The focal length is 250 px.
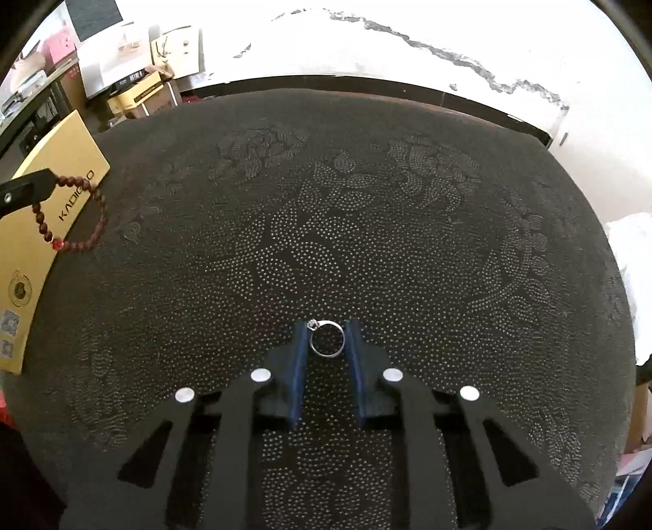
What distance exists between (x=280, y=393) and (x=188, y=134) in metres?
0.298

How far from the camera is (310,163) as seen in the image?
193 millimetres

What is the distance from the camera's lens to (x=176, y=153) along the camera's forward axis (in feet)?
0.708

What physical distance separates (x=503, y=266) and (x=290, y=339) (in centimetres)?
14.9

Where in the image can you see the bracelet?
[78,220]

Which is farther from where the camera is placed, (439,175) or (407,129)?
(407,129)

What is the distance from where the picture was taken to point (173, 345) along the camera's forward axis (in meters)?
0.124

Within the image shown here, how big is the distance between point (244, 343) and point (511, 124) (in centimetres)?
175.0

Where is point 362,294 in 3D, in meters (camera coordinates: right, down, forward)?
(0.019, 0.015, 0.138)

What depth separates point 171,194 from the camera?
0.184 meters

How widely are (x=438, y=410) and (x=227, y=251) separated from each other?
0.146 m

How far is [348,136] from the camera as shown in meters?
0.212

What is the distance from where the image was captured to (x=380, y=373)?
0.082 metres

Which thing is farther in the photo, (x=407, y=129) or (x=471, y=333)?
(x=407, y=129)

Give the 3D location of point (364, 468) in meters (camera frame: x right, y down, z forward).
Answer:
(0.018, 0.100, 0.094)

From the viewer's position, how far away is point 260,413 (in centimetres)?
6.5

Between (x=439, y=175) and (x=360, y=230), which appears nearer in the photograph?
(x=360, y=230)

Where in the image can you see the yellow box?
[60,157]

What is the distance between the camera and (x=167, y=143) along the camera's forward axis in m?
0.231

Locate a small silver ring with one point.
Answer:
[326, 341]
